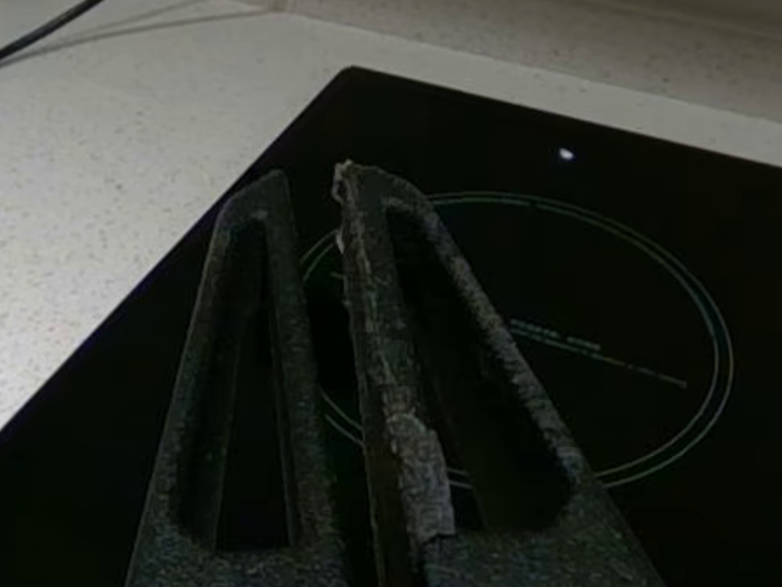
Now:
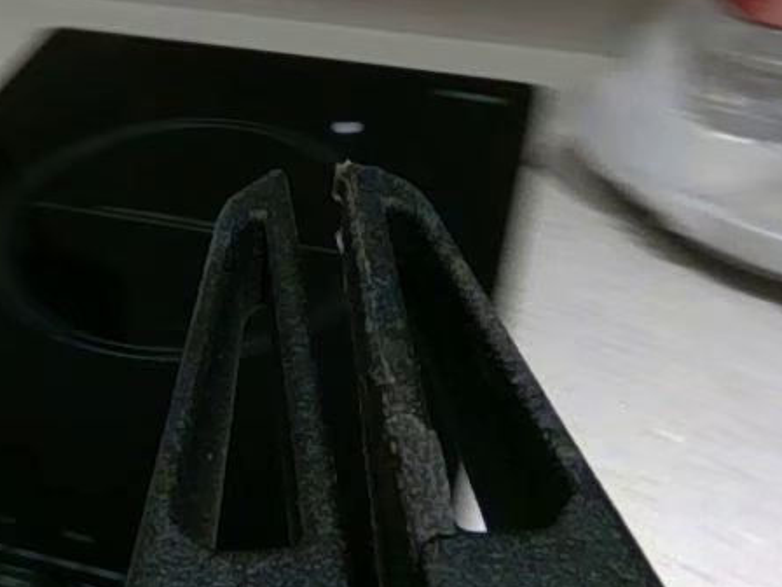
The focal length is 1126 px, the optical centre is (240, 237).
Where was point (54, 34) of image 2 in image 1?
[353, 74]
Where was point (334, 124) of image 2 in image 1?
[665, 219]
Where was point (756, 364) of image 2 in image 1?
out of view
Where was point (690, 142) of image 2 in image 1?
out of view
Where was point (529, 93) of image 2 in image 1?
out of view
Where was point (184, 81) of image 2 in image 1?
[493, 145]
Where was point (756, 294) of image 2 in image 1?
out of view
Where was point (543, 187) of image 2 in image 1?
out of view
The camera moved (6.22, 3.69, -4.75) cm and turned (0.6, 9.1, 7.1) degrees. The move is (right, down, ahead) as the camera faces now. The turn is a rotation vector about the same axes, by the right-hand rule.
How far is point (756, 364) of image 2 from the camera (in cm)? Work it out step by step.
Same point in image 1: out of view, so can't triangulate
Estimated depth ≈ 44.9 cm
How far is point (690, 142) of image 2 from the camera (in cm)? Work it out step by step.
Same point in image 1: out of view, so can't triangulate
Estimated depth ≈ 51.3 cm
